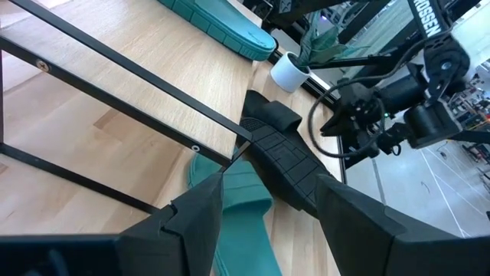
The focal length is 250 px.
Sideways move to line up with the teal slide @ (243, 254), please. In m, please. 0.015m to the left
tool tip to the black slide @ (288, 165), distance please
In m, please. 0.322m
would 0.4m of forward travel leave the gripper short of the teal slide @ (243, 254) no
Wrist camera view: which way, up or down, to aim the gripper at the teal slide @ (243, 254)? down
